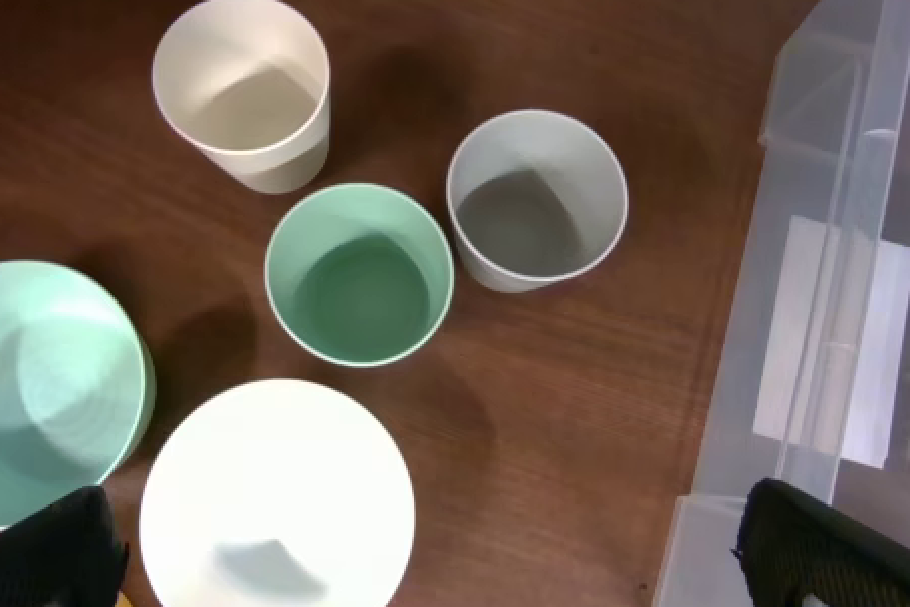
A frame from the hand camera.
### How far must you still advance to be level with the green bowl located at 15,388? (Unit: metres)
Around 0.21 m.

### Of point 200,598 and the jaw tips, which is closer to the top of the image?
The jaw tips.

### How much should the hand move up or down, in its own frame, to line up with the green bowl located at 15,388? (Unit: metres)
0.12 m down.

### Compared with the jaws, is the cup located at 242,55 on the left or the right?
Left.

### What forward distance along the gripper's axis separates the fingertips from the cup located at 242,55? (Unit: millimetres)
Around 271 mm.

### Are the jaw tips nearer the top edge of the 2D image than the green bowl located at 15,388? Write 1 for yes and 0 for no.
0.

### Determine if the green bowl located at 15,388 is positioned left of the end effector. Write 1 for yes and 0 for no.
1

